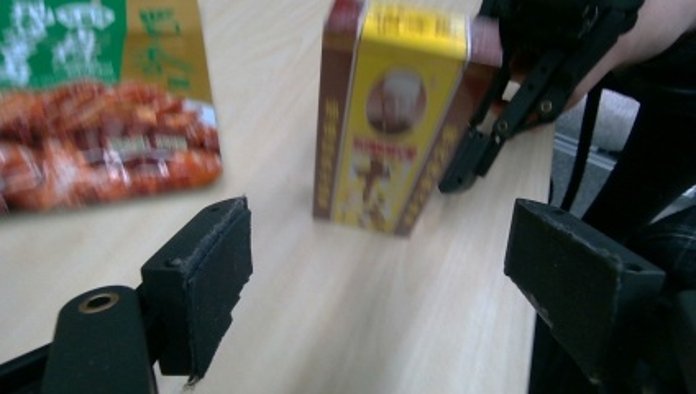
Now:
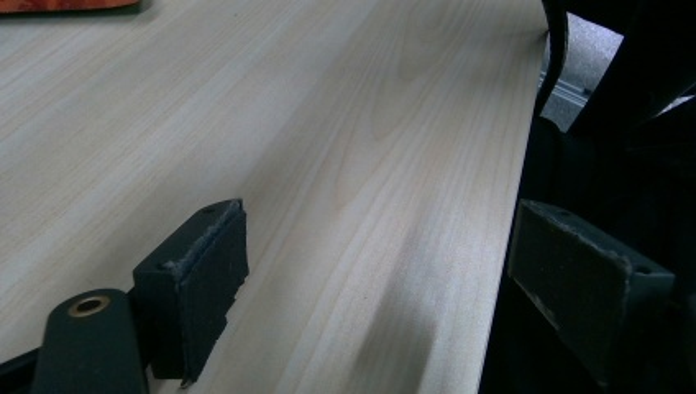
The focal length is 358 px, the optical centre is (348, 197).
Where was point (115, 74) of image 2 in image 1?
hidden
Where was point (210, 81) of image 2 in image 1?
[271, 243]
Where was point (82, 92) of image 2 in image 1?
hidden
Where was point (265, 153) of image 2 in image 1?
[318, 311]
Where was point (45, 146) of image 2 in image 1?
hidden
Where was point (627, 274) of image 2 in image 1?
on the gripper
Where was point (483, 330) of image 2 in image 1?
out of view
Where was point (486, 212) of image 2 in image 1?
[507, 356]
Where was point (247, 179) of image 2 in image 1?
[305, 338]
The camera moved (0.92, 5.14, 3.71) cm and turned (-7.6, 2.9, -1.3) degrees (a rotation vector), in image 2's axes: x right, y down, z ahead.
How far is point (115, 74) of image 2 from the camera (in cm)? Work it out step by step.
Match in image 1: hidden, so can't triangulate
Depth ≈ 15.3 cm
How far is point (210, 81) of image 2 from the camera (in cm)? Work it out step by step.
Match in image 1: (271, 243)
Lens distortion: small
With the camera's turn undone = (271, 243) rotated by (7.6, -2.9, 1.3) degrees = (252, 194)
Shift in y = 194 − 81 = 113 px
Pixels from centre = 194 − 197 = -3 px
Depth = (focal length × move down − pixels from centre × move ahead) / shift = (358 × 5.14 − (-3) × 3.71) / 113 = (1840.12 − (-11.13)) / 113 = 1851.25 / 113 = 16.4 cm
